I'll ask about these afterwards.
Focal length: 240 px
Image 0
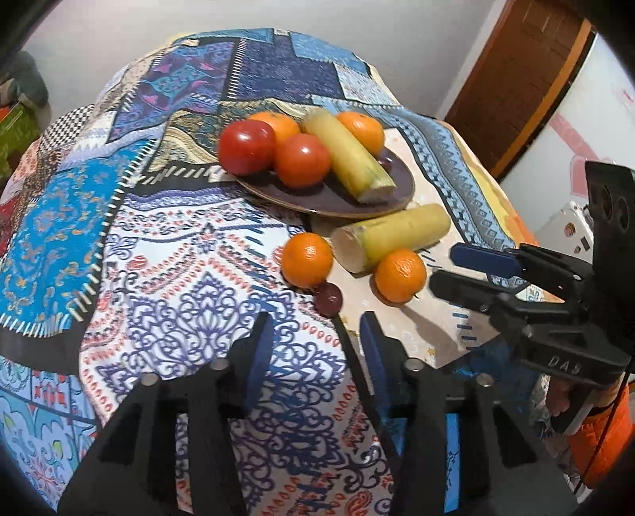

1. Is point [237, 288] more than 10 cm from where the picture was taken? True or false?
True.
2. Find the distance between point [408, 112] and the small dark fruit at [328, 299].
Around 39.2 cm.
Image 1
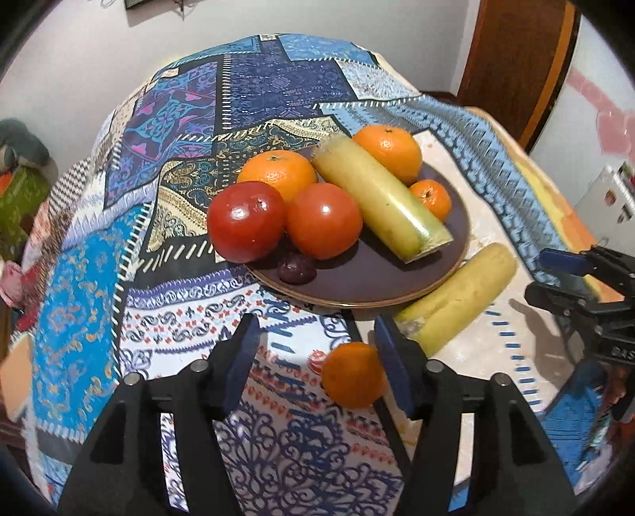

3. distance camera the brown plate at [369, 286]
Around 14.5 cm.
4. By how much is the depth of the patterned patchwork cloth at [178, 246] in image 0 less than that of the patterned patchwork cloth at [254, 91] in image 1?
15.7 cm.
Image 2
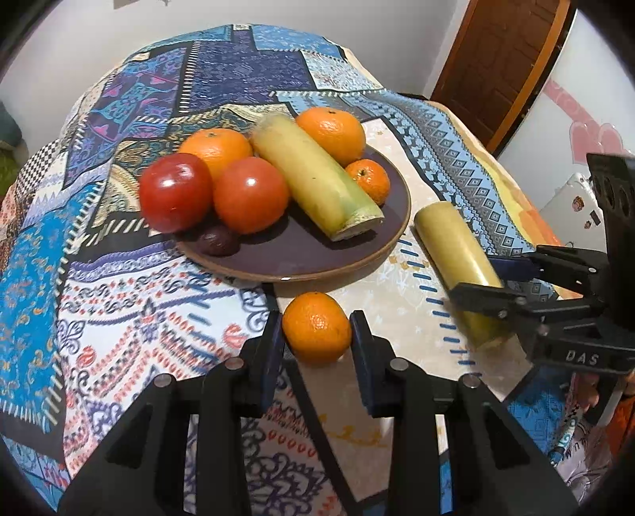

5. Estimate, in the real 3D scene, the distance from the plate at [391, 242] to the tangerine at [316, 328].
Around 7.5 cm.
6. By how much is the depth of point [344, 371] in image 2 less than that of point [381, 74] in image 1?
26.1 cm.
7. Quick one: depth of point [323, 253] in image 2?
Around 15.0 cm.
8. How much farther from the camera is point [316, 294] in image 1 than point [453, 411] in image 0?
7.7 cm.
